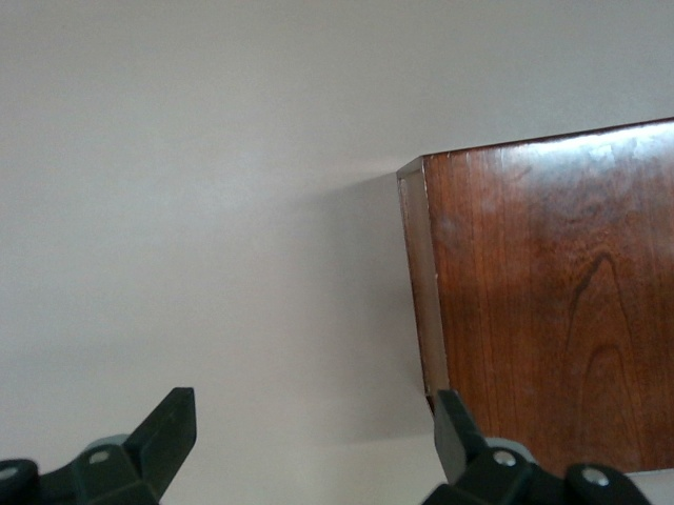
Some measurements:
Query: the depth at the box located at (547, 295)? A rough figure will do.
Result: ~38 cm
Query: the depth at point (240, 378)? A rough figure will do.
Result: ~63 cm
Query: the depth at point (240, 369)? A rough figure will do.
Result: ~62 cm
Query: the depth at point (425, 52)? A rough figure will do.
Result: ~55 cm
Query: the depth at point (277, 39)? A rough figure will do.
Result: ~56 cm
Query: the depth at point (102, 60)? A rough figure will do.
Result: ~57 cm
